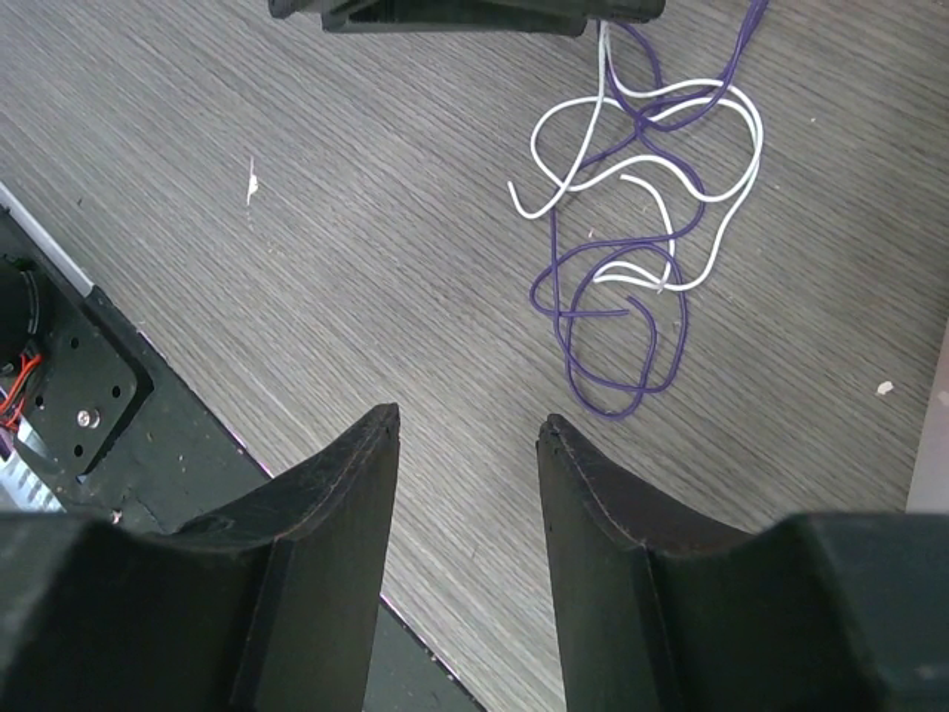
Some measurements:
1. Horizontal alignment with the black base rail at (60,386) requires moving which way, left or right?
Left.
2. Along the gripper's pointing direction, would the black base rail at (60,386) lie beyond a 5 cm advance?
Yes.
